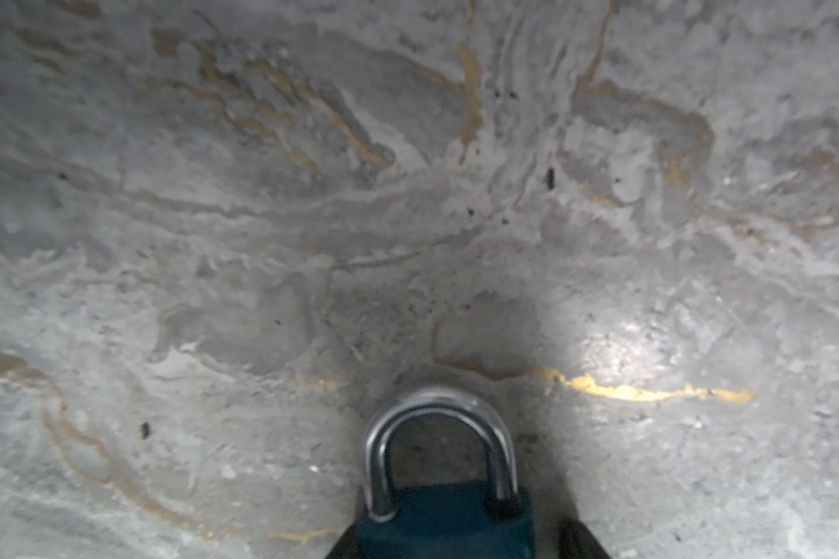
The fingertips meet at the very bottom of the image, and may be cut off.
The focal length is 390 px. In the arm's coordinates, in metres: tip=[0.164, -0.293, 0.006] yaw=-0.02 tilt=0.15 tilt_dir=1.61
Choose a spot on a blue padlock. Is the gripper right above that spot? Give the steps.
Blue padlock: pixel (444, 537)
Where the gripper would land: (464, 548)
Gap right in the picture ≈ -0.004 m
Gap up in the picture ≈ 0.013 m
Picture right, in the arm's axes = (cos(yaw), sin(yaw)) = (cos(-0.02), sin(-0.02)) = (1.000, -0.020)
Picture up, in the arm's axes = (-sin(yaw), cos(yaw)) = (0.020, 1.000)
Move = gap right * picture right + gap up * picture up = -0.004 * (1.000, -0.020) + 0.013 * (0.020, 1.000) = (-0.004, 0.013) m
Goal = tip + move = (0.164, -0.293) + (-0.004, 0.013) = (0.160, -0.280) m
Length of the move = sqrt((-0.004)^2 + 0.013^2) = 0.014 m
Lined up (within 0.02 m)? 0.014 < 0.02, so yes
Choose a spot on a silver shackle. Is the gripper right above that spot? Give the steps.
Silver shackle: pixel (444, 400)
Where the gripper would land: (464, 548)
Gap right in the picture ≈ -0.004 m
Gap up in the picture ≈ 0.039 m
Picture right, in the arm's axes = (cos(yaw), sin(yaw)) = (cos(-0.02), sin(-0.02)) = (1.000, -0.020)
Picture up, in the arm's axes = (-sin(yaw), cos(yaw)) = (0.020, 1.000)
Move = gap right * picture right + gap up * picture up = -0.004 * (1.000, -0.020) + 0.039 * (0.020, 1.000) = (-0.003, 0.039) m
Goal = tip + move = (0.164, -0.293) + (-0.003, 0.039) = (0.161, -0.254) m
Length of the move = sqrt((-0.003)^2 + 0.039^2) = 0.039 m
Lined up (within 0.02 m)? 0.039 >= 0.02, so no
